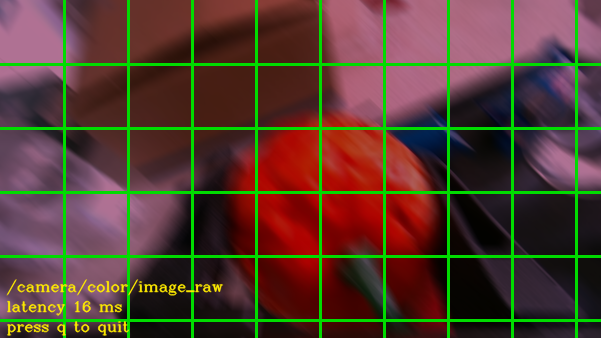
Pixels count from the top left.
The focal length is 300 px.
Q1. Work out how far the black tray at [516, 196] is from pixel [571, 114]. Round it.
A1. 3 in

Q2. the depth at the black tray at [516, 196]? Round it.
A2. 12 in

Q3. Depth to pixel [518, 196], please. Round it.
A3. 11 in

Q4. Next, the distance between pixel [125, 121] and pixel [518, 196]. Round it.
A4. 16 in

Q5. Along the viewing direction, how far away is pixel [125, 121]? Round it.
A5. 13 in

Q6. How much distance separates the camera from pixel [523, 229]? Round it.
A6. 11 in

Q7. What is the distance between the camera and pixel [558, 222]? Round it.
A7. 11 in

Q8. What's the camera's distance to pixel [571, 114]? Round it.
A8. 10 in

